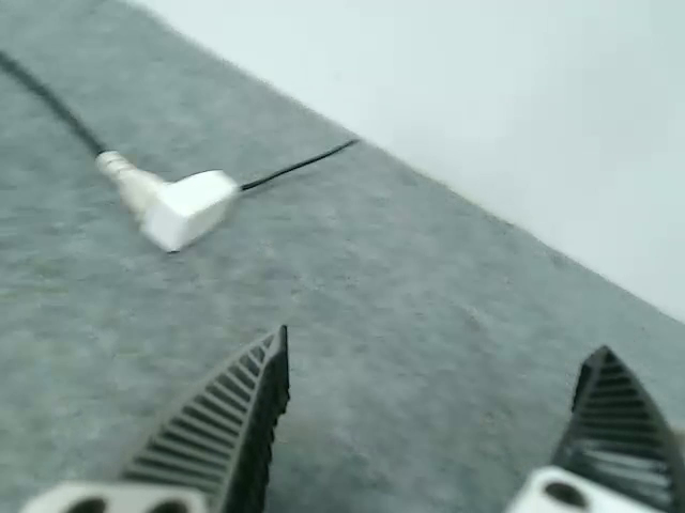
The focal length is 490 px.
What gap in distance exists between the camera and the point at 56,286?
0.593ft

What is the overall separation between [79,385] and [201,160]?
13.2 cm

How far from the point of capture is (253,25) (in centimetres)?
35.9

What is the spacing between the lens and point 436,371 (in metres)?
0.240

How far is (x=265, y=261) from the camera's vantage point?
9.00 inches

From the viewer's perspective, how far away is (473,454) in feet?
0.763

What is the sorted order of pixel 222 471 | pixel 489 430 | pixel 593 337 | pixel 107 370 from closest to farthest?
pixel 222 471, pixel 107 370, pixel 489 430, pixel 593 337

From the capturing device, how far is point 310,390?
197 mm

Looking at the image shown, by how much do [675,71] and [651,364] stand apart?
21.6cm

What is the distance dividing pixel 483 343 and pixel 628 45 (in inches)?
9.40

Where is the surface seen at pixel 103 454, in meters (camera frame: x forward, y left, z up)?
(0.158, 0.074, -0.065)

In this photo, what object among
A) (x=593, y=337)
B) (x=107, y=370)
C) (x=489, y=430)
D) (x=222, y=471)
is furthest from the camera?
(x=593, y=337)

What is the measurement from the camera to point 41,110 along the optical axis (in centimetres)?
22.3

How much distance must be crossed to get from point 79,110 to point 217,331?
0.129 metres

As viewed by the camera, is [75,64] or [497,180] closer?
[75,64]

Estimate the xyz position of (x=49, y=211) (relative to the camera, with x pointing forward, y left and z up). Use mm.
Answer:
(197, 114, 18)

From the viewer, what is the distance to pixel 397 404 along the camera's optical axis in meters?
0.218

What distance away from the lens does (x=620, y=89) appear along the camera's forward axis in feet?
1.155

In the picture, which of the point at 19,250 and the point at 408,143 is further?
the point at 408,143

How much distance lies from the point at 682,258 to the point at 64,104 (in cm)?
47.2

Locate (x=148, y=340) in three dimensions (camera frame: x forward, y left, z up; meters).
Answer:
(0.186, 0.070, -0.033)

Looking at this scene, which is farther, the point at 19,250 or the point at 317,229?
the point at 317,229

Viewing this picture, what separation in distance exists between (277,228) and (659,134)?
30.7 centimetres
